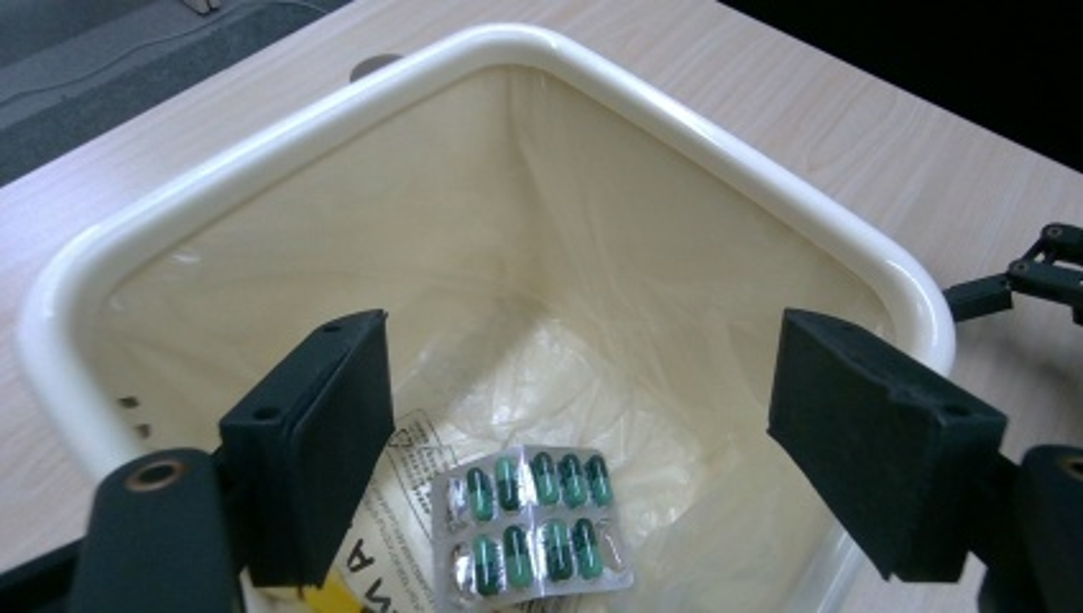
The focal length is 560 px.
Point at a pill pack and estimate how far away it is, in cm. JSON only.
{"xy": [532, 519], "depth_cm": 21.1}
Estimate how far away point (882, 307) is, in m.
0.14
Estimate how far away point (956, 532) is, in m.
0.07
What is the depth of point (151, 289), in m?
0.13
